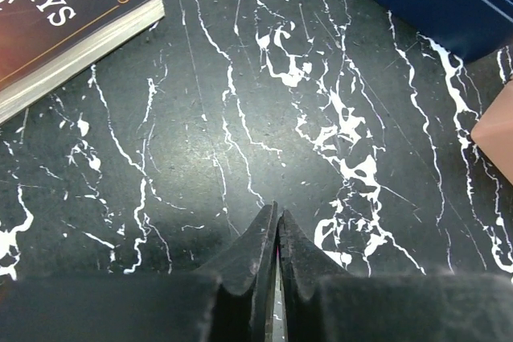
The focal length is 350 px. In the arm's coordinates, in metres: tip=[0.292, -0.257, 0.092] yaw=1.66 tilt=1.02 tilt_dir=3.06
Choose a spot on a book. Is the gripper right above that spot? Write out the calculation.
Book: pixel (33, 26)
Spot straight below the gripper: (245, 215)
Offset right in the picture ≈ -0.120 m
Offset up in the picture ≈ 0.099 m
Picture right, in the arm's axes = (cos(yaw), sin(yaw)) = (cos(1.66), sin(1.66)) = (-0.089, 0.996)
Picture up, in the arm's axes = (-sin(yaw), cos(yaw)) = (-0.996, -0.089)
Move = offset right × picture right + offset up × picture up = -0.120 × (-0.089, 0.996) + 0.099 × (-0.996, -0.089) = (-0.088, -0.128) m
New position = tip + move = (0.292, -0.257) + (-0.088, -0.128) = (0.204, -0.385) m
Distance to move = √((-0.088)² + (-0.128)²) = 0.155 m
Lined up (within 0.02 m)? 0.155 ≥ 0.02, so no
